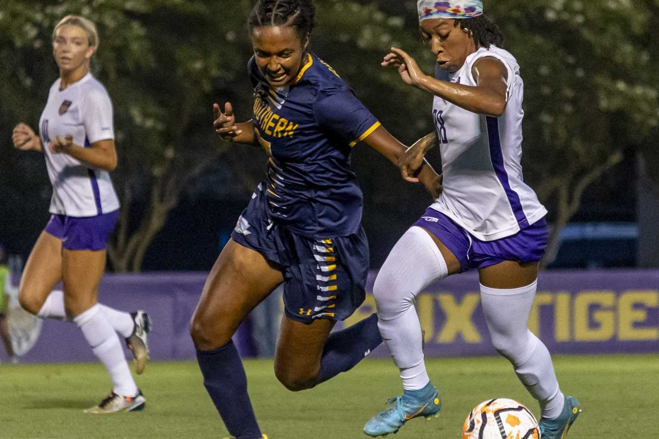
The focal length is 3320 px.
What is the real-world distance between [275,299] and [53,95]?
1709 cm

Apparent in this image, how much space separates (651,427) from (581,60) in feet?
126

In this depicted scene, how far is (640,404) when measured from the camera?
978 inches

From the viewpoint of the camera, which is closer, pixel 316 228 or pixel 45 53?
pixel 316 228

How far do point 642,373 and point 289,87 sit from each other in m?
18.7

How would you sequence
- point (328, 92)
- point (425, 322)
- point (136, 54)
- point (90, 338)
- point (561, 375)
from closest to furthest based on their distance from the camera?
point (328, 92), point (90, 338), point (561, 375), point (425, 322), point (136, 54)

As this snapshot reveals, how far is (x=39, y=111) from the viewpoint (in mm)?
53432

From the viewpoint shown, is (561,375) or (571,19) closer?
(561,375)

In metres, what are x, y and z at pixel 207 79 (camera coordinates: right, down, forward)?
(-2.04, -2.36, 55.79)

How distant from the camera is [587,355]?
1550 inches

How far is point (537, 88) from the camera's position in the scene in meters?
58.7

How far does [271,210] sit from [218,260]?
1.26 feet

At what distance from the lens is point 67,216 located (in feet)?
71.9

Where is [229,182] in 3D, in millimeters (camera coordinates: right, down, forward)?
(-2359, -885, 78577)

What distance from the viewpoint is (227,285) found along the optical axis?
15.1 m

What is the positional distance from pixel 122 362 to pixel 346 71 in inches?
1366

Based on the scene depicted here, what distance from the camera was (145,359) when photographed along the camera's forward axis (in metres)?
22.7

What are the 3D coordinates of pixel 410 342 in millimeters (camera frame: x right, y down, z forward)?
(375, 567, 15304)

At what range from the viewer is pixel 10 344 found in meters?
38.1

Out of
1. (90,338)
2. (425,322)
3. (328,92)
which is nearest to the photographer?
(328,92)

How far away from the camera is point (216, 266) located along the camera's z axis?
15.3 meters

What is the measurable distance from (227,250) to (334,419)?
7.18m

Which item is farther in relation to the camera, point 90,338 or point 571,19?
point 571,19
